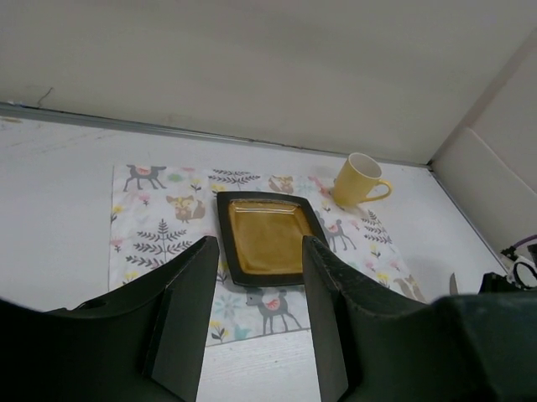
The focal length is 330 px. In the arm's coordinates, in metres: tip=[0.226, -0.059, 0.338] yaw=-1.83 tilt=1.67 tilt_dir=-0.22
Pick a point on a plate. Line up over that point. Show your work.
Plate: at (268, 239)
Going straight down, the gripper lands: below the picture
Gap right in the picture ≈ 0.110 m
Gap up in the picture ≈ 0.283 m
Picture right, in the arm's axes = (cos(yaw), sin(yaw)) = (cos(-1.83), sin(-1.83)) = (-0.256, -0.967)
Picture up, in the arm's axes = (-sin(yaw), cos(yaw)) = (0.967, -0.256)
Move = gap right * picture right + gap up * picture up = 0.110 * (-0.256, -0.967) + 0.283 * (0.967, -0.256) = (0.246, -0.179) m
New position = tip + move = (0.226, -0.059) + (0.246, -0.179) = (0.472, -0.238) m
Distance to move = sqrt(0.246^2 + (-0.179)^2) = 0.304 m
Lined up before moving (within 0.02 m)? 0.304 >= 0.02, so no
